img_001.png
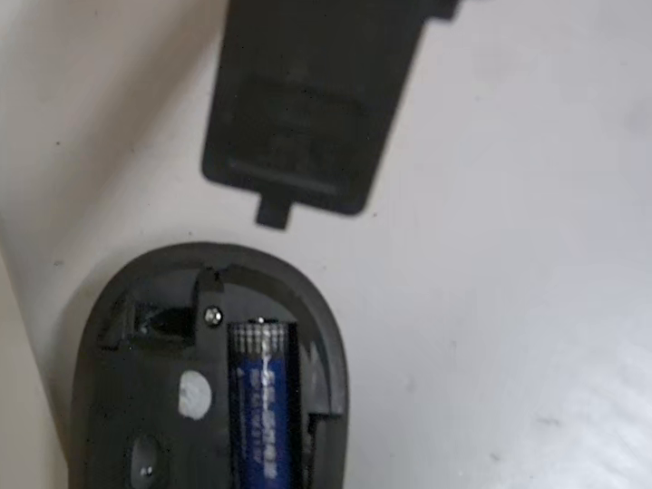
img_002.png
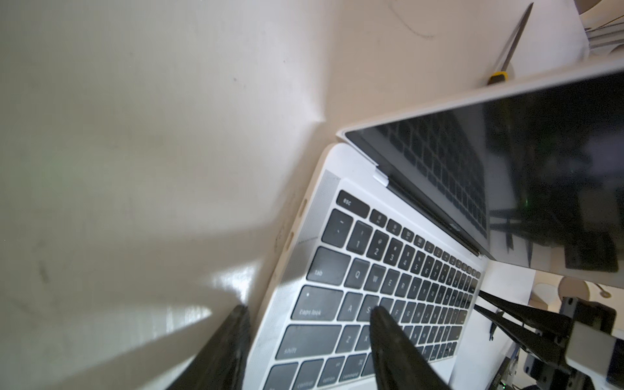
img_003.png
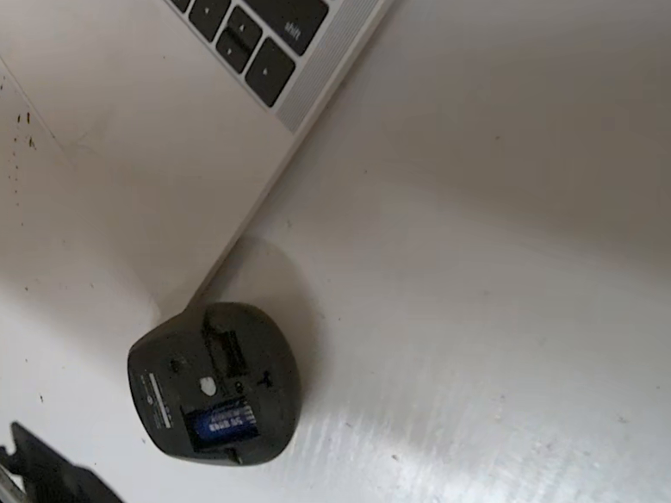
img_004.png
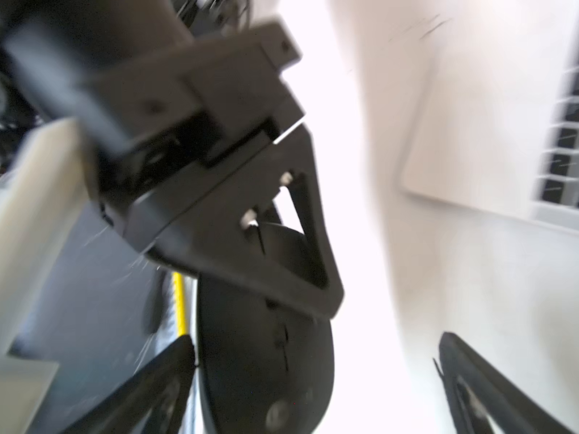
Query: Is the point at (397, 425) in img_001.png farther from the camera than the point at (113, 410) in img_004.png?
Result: Yes.
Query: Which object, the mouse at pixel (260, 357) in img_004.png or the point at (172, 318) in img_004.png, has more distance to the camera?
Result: The point at (172, 318) in img_004.png.
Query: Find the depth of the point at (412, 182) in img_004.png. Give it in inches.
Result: 8.1 inches.
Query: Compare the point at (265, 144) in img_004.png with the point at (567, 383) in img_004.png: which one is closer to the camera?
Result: The point at (265, 144) in img_004.png.
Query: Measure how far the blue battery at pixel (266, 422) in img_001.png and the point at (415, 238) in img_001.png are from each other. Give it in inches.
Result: 2.4 inches.
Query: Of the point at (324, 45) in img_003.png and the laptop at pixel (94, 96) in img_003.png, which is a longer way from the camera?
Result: The laptop at pixel (94, 96) in img_003.png.
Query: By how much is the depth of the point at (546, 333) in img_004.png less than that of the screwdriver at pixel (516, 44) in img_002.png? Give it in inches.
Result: 3.5 inches.
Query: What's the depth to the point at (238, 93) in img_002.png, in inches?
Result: 3.1 inches.
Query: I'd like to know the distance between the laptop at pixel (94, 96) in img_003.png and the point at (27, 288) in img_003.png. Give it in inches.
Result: 4.6 inches.
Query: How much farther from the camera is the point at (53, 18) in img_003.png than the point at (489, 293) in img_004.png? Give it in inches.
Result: 4.4 inches.
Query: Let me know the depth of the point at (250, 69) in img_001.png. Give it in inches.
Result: 2.8 inches.
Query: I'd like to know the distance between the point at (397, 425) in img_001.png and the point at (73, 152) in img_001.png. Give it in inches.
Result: 4.4 inches.
